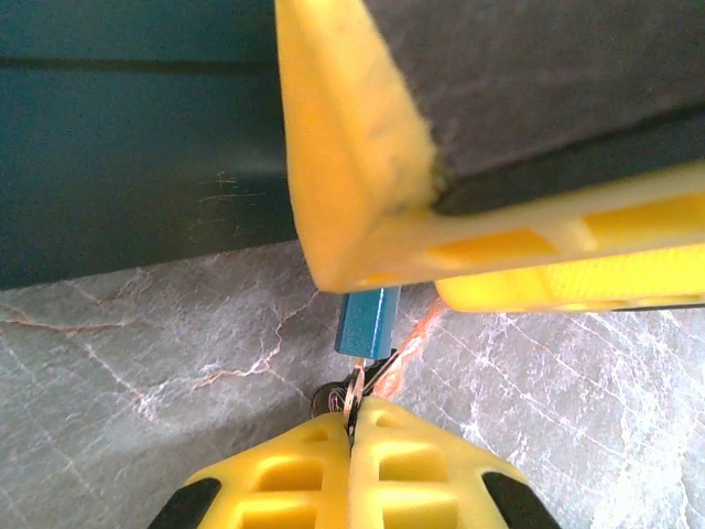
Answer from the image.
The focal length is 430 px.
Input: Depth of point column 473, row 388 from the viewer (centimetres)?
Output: 11.9
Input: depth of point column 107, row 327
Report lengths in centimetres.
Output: 10.0
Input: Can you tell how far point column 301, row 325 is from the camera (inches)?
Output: 4.5
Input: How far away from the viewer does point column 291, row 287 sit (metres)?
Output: 0.120
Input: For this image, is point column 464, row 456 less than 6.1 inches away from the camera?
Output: Yes.
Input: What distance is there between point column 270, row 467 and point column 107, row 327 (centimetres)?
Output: 5.5
